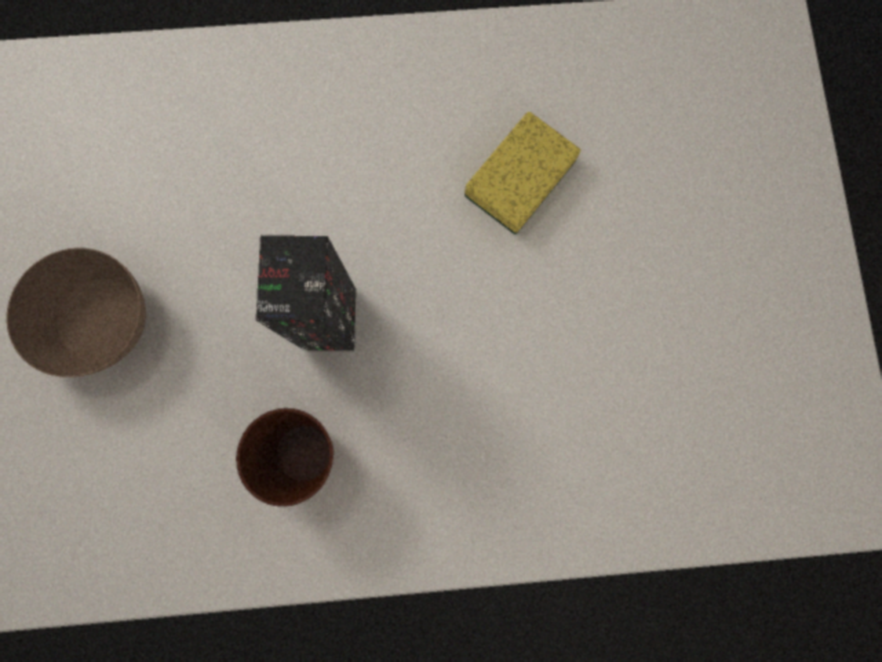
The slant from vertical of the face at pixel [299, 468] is 90°.
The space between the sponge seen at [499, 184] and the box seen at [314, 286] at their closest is 15 cm.
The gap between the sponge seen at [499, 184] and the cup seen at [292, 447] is 27 cm.
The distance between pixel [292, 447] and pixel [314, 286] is 21 cm.
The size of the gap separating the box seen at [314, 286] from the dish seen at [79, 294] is 14 cm.
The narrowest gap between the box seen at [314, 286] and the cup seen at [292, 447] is 6 cm.
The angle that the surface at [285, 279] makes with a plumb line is 90°.
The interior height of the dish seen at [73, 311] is 5 cm.
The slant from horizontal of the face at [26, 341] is 74°.
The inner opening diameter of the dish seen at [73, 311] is 12 cm.
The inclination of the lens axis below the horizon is 81°.
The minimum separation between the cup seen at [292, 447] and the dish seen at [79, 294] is 15 cm.
